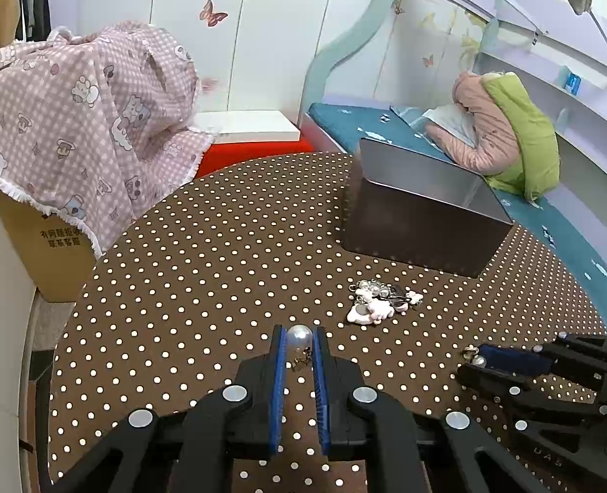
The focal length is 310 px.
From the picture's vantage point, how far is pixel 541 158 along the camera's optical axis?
1025 mm

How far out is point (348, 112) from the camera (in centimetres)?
144.0

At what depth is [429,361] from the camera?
0.187 m

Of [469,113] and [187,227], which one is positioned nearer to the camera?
[187,227]

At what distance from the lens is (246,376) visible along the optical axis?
0.271 feet

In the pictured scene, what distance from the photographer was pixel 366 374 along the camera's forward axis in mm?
174

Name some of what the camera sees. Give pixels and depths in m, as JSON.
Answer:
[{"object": "pearl earring", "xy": [299, 336], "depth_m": 0.120}, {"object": "dotted brown table", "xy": [199, 263], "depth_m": 0.218}, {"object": "pink checked cloth", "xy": [75, 109], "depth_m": 0.481}]

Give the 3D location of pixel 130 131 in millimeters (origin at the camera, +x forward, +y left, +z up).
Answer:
(710, 482, 328)

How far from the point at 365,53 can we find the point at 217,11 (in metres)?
0.783

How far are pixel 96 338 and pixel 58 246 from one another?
2.734 feet

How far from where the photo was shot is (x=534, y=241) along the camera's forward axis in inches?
13.58

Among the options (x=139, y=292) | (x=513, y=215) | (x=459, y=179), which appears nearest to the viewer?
(x=139, y=292)

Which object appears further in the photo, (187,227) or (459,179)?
(459,179)

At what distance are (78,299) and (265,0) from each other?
1428 millimetres

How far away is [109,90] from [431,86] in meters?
1.758

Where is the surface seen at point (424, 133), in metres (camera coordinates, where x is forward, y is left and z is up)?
(1.438, -0.639, 0.602)

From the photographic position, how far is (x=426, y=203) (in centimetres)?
21.6

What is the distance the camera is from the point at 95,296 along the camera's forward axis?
17.4 centimetres
